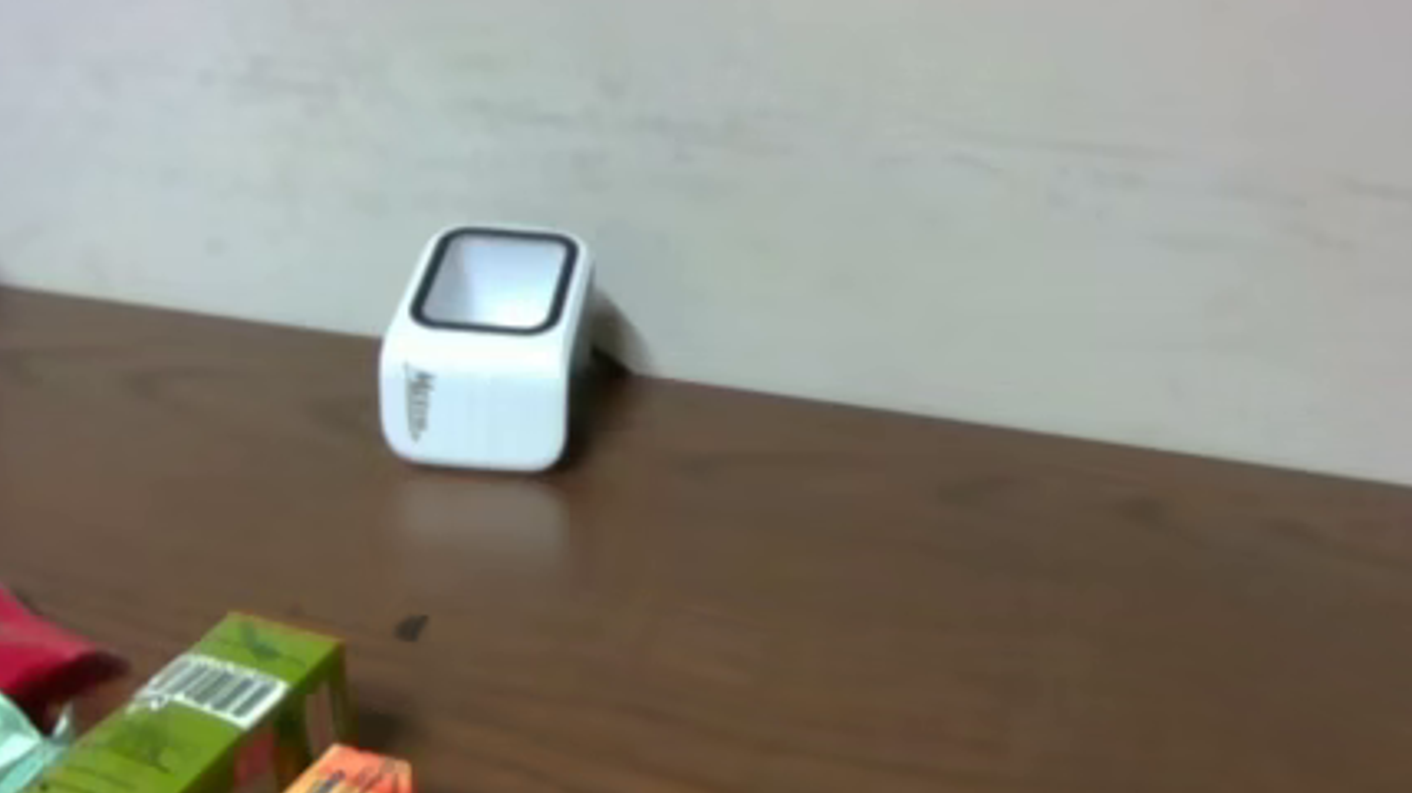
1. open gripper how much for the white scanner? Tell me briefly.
To fit around the white scanner, the fingers should spread 0.091 meters.
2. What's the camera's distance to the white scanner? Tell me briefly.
The white scanner appears at a camera distance of 0.485 meters.
